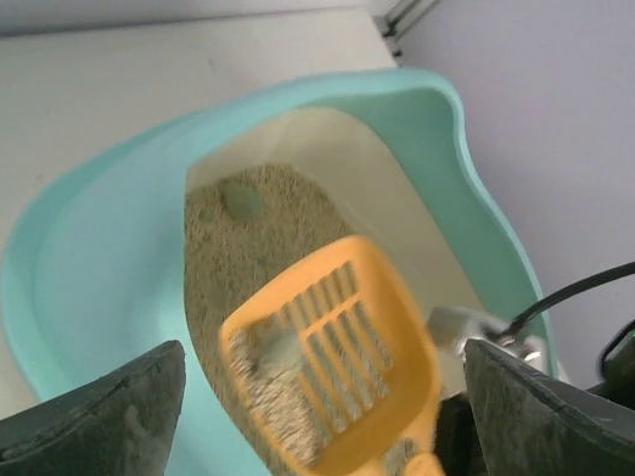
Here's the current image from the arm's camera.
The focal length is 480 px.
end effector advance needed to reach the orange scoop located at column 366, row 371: 5.1cm
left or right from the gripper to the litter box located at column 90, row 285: left
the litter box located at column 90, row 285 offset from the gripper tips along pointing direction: 4.0cm
